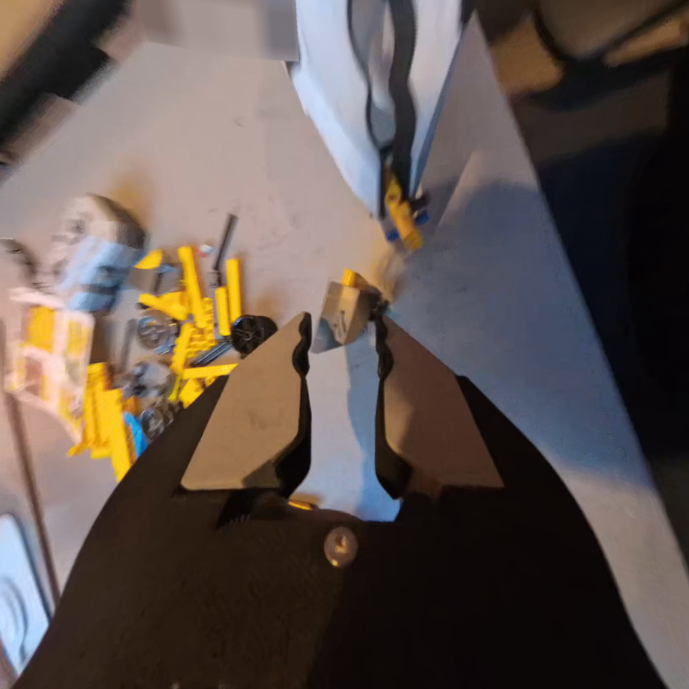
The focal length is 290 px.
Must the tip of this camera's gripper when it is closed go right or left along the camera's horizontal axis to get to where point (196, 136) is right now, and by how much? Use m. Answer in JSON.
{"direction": "left", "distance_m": 0.126}

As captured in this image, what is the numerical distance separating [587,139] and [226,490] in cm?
33.0

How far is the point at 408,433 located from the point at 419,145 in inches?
4.63

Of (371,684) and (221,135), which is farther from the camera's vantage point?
(221,135)

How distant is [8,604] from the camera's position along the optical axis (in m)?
0.374

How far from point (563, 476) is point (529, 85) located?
0.998ft

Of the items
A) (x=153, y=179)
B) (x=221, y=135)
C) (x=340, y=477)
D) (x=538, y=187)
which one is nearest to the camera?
(x=538, y=187)

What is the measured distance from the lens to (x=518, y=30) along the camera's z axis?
22.7cm

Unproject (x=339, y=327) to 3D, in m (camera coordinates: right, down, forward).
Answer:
(-0.003, -0.008, 0.146)

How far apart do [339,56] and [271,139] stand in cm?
14.2

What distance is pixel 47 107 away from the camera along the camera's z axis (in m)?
0.349

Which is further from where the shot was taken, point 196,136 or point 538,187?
point 196,136

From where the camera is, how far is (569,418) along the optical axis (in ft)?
0.526

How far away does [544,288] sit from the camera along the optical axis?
162mm

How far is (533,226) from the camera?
16.2cm

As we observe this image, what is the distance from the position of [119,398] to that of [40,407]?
0.176 metres

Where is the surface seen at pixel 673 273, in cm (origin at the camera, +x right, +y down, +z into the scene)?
(22.5, -4.8, 19.8)

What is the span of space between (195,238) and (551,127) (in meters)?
0.310

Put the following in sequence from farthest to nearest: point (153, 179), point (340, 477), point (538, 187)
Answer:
1. point (153, 179)
2. point (340, 477)
3. point (538, 187)

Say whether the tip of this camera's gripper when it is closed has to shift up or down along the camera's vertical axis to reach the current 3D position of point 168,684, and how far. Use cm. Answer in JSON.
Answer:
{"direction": "down", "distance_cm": 5.8}

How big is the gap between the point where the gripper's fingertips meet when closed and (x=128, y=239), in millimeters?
230

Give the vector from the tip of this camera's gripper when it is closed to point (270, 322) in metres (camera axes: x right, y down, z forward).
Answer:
(-0.056, -0.002, 0.067)

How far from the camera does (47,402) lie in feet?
1.097

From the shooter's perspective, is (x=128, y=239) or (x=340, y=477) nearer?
(x=340, y=477)

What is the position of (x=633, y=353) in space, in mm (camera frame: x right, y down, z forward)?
(219, 7, 219)

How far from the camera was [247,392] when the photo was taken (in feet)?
0.285

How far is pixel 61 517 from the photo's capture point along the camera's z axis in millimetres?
337
